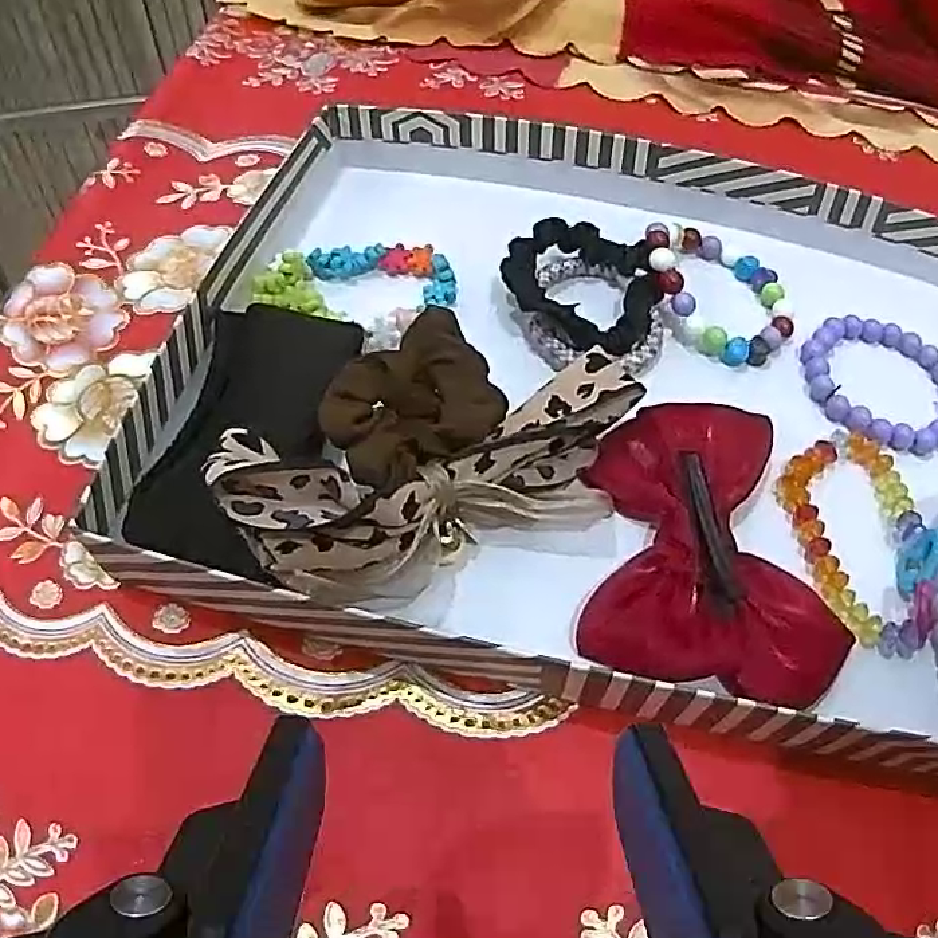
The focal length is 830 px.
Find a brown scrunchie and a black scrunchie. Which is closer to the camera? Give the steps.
Brown scrunchie: pixel (411, 405), depth ~ 23.9 cm
Black scrunchie: pixel (553, 236), depth ~ 30.6 cm
Depths: 23.9 < 30.6
Closer to the camera: brown scrunchie
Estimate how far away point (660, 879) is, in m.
0.093
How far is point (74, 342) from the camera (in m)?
0.311
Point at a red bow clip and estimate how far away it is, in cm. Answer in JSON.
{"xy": [687, 611], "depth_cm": 23.5}
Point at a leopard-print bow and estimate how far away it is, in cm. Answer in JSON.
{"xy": [337, 538], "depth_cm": 22.0}
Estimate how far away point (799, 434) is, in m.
0.280
